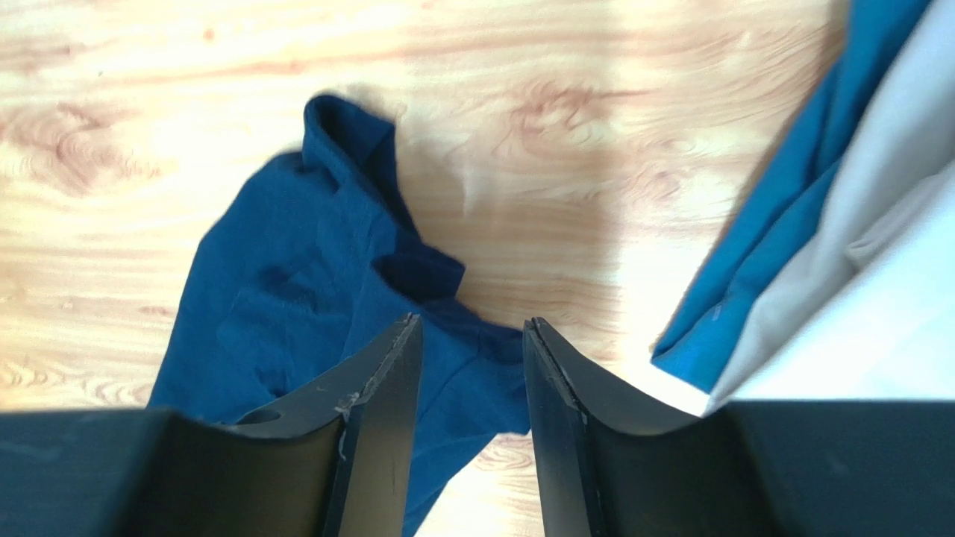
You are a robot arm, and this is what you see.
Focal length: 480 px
the blue cloth at (x=774, y=224) distance from viewpoint: 0.195 meters
the navy t-shirt at (x=280, y=280) camera range: 0.286 meters
the blue cloth at (x=774, y=224) offset left or right: 0.124 meters to the right
depth at the tan t-shirt at (x=885, y=224): 0.161 meters
